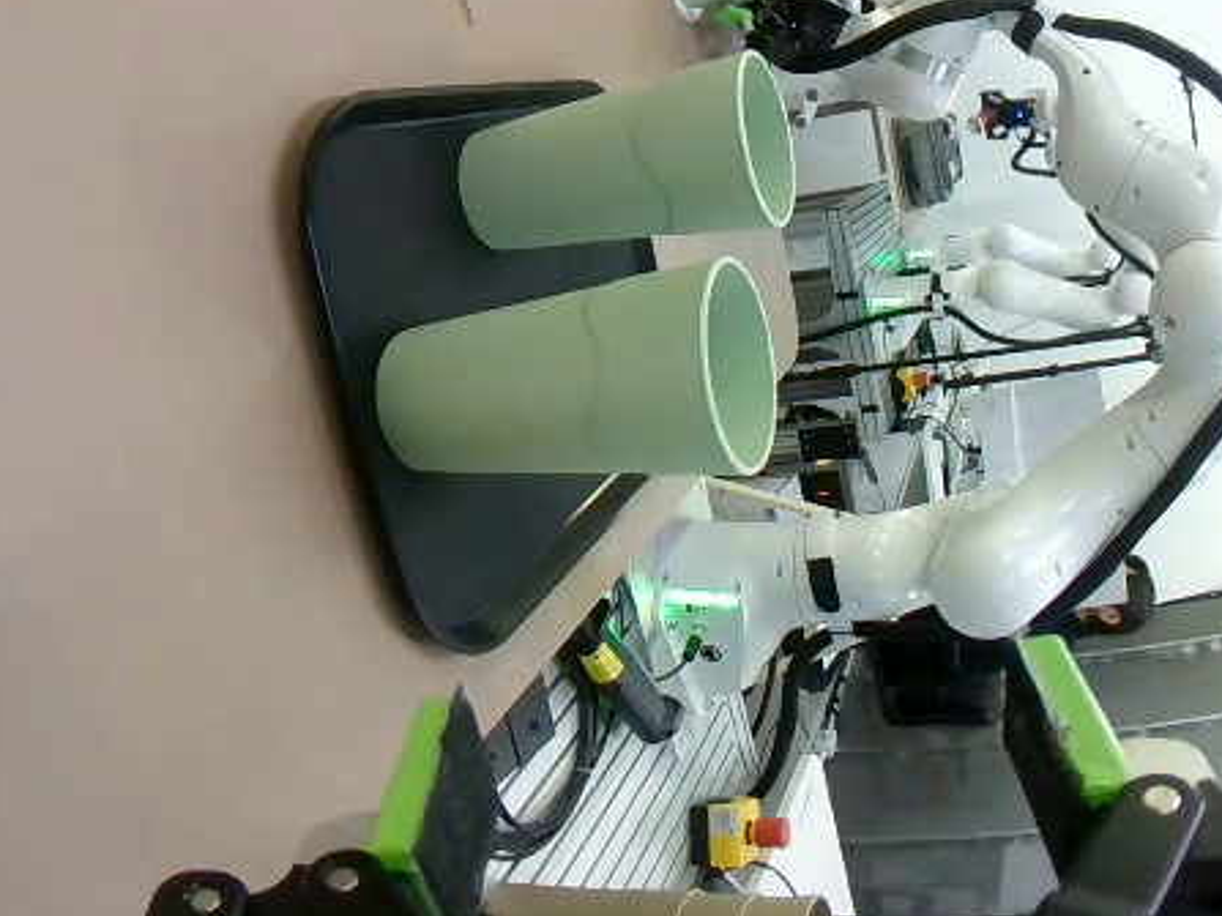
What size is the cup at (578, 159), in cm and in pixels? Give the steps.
Actual size ≈ 16.8 cm
Opposite edges: (460, 172), (789, 136)
Size in the image = √((789 - 460)² + (172 - 136)²) = 331 px
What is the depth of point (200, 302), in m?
0.31
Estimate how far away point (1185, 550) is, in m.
3.64
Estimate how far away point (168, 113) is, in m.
0.30
